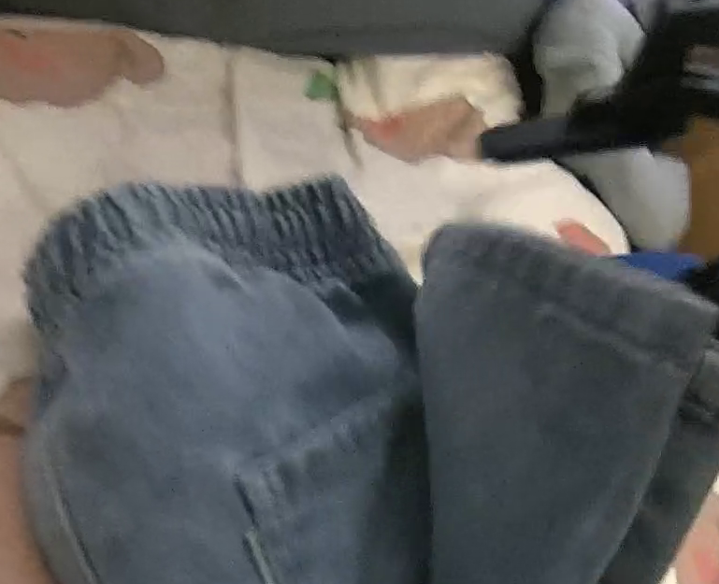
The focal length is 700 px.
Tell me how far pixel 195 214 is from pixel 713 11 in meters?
0.18

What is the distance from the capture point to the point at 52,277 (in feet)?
0.69

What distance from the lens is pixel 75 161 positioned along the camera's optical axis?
0.33m

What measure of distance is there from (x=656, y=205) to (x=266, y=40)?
0.41 m

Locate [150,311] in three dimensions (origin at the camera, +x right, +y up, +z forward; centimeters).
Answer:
(-6.0, -0.4, 19.4)

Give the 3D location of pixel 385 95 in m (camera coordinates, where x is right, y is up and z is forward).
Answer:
(0.021, 0.162, 0.555)

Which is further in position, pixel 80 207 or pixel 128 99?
pixel 128 99

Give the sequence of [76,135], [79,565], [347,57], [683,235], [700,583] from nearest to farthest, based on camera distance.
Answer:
[79,565], [76,135], [700,583], [347,57], [683,235]

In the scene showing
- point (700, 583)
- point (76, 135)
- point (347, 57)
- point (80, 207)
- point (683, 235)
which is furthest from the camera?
point (683, 235)

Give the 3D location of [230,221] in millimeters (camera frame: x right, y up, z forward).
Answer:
(-47, 26, 251)

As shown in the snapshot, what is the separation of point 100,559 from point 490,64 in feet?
1.92

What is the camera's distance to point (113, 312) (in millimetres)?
195

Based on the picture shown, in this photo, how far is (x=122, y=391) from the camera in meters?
0.18

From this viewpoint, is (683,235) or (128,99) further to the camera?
(683,235)

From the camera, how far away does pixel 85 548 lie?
16.7 centimetres

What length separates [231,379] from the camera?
0.629 ft

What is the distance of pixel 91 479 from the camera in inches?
6.81

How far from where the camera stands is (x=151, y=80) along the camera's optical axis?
1.378ft

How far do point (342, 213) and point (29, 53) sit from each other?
242 millimetres

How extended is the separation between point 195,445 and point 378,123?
40.2 cm

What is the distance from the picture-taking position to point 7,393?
8.67 inches

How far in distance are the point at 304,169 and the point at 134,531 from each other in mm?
311

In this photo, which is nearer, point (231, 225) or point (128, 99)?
point (231, 225)
